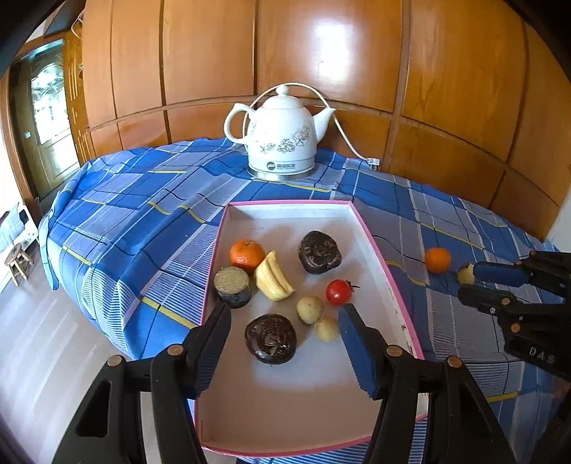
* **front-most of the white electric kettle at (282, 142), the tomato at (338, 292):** The tomato.
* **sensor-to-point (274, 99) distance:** 14 inches.
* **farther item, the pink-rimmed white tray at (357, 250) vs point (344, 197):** Point (344, 197).
